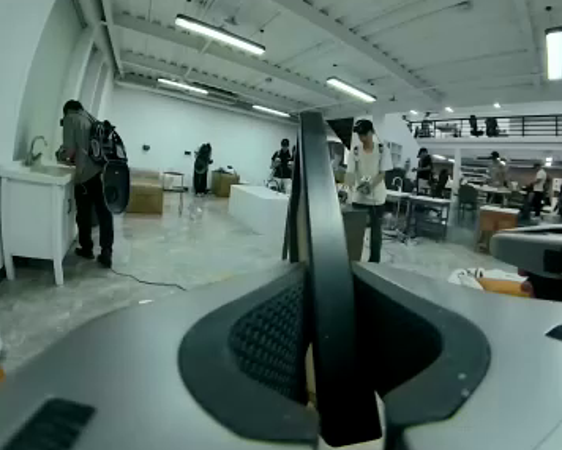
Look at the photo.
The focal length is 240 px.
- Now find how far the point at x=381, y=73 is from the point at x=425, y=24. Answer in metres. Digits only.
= 1.55
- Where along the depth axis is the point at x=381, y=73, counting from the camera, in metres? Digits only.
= 3.19
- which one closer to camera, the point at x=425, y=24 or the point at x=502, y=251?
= point at x=502, y=251
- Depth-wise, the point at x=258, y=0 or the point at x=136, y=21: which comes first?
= point at x=258, y=0
